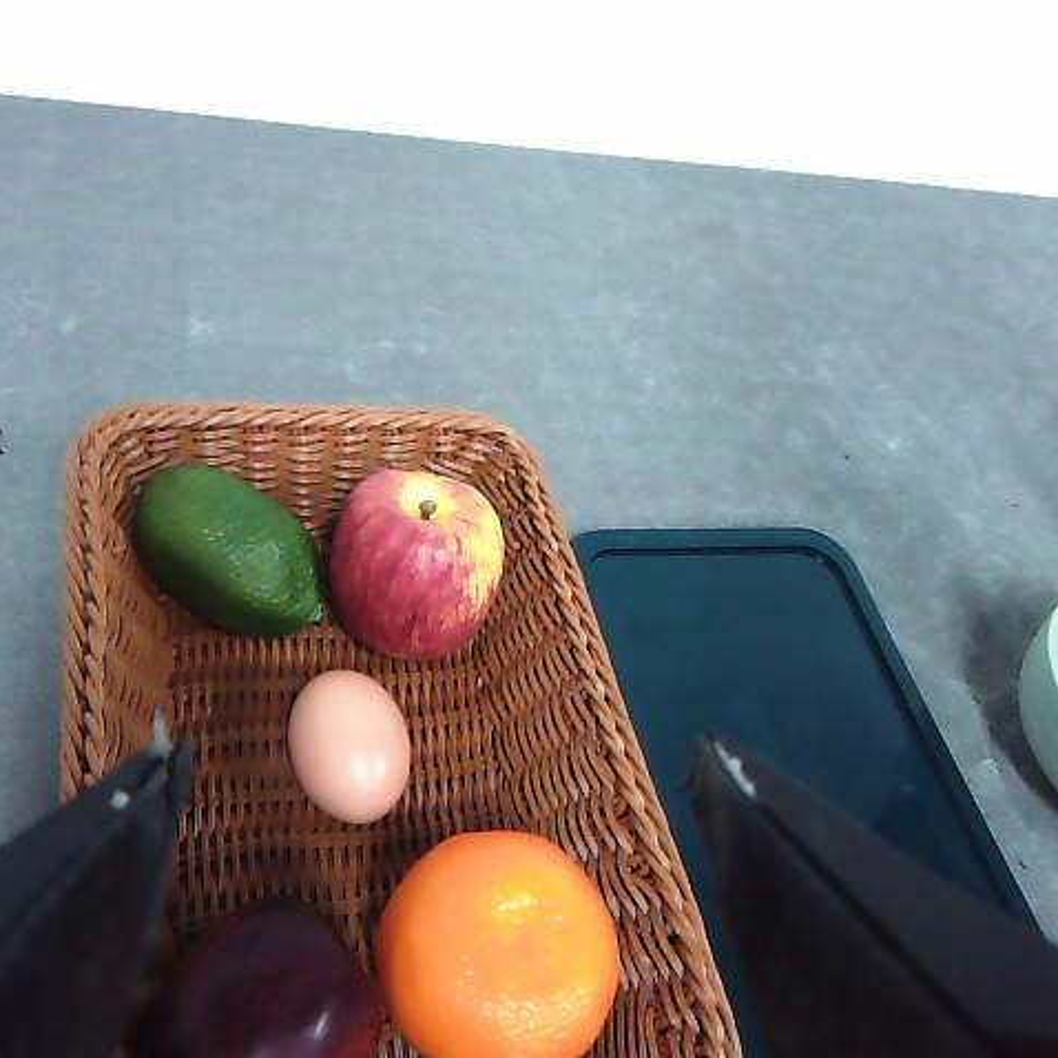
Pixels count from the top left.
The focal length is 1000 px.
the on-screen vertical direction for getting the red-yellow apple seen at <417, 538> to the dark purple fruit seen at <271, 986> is down
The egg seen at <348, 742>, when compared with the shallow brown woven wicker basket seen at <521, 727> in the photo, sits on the left.
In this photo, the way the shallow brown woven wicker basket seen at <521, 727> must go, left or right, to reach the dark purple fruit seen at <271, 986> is left.
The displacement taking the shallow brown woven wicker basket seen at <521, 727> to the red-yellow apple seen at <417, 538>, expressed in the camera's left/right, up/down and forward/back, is 41 mm left, 77 mm up and 26 mm back.
